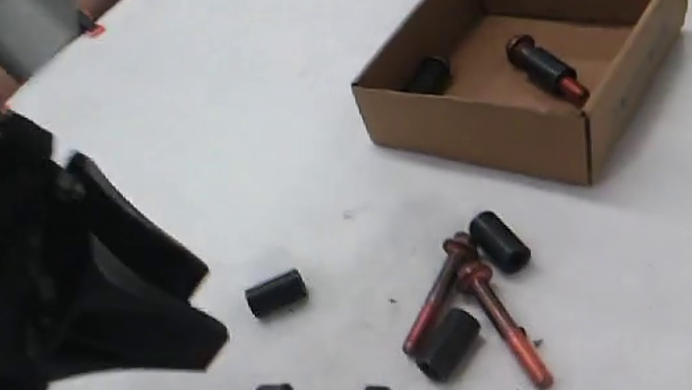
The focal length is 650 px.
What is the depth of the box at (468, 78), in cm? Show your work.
True size ≈ 18.0 cm
Opposite edges: (355, 78), (653, 78)
Size in the image = 653 - 355 = 298 px
Distance = focal length × true size / size in the image = 650 × 18.0 / 298 = 39.3 cm
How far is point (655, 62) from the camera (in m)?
0.398
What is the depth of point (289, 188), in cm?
46.5
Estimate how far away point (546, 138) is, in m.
0.358
